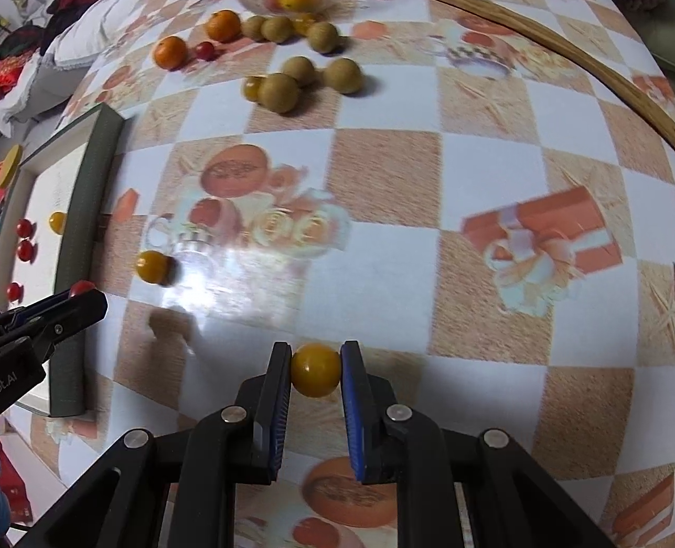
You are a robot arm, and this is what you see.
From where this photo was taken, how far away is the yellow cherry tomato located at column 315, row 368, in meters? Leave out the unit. 0.112
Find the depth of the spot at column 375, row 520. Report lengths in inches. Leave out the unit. 5.1
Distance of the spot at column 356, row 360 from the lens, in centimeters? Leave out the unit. 10.9
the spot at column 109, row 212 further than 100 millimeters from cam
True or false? true
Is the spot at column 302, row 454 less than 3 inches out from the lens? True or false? false
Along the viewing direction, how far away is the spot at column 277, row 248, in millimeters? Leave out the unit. 177
